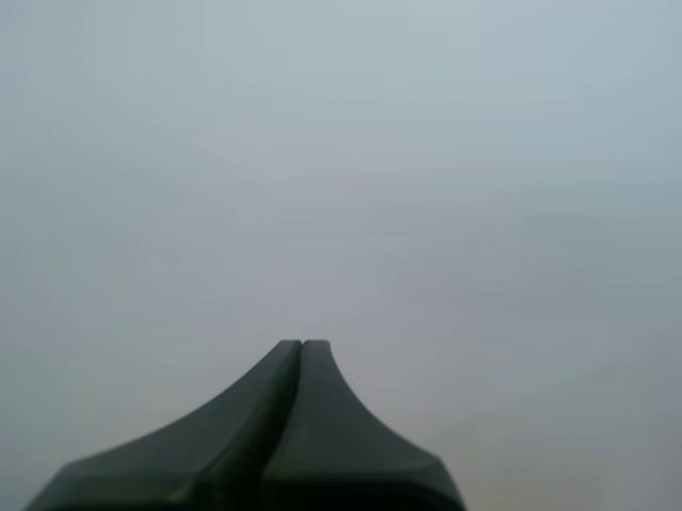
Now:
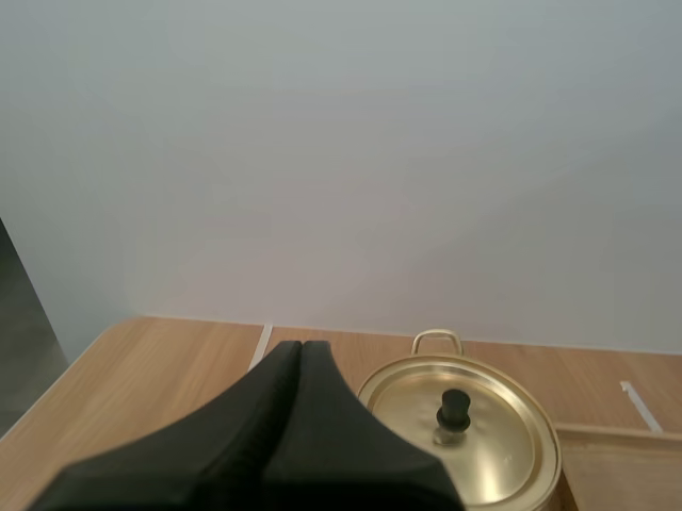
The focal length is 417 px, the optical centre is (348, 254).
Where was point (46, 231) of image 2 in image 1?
out of view
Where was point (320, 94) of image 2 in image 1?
[278, 334]
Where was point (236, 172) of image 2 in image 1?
[197, 392]
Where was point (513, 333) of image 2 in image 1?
out of view
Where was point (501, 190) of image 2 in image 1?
[454, 409]
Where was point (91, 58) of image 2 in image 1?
[51, 300]
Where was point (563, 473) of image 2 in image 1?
out of view
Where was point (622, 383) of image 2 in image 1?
out of view
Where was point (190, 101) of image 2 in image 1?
[151, 336]
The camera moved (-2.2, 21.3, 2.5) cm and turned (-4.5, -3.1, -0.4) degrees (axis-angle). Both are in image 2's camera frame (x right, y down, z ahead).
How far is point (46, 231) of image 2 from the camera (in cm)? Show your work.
Match in image 1: out of view, so can't triangulate
Estimated depth ≈ 53.1 cm
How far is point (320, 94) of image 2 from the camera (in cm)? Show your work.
Match in image 1: (278, 334)
Lens distortion: small
Corrected for the turn = (278, 334) rotated by (4.5, 3.1, 0.4) degrees = (301, 300)
Parallax in y = 300 - 94 = 206 px
Pixels from centre = 300 - 254 = 46 px
Depth = (focal length · move down - pixels from centre · move ahead) / parallax = (417 · 21.3 - 46 · 2.5) / 206 = (8882.1 - 115) / 206 = 8767.1 / 206 = 42.6 cm
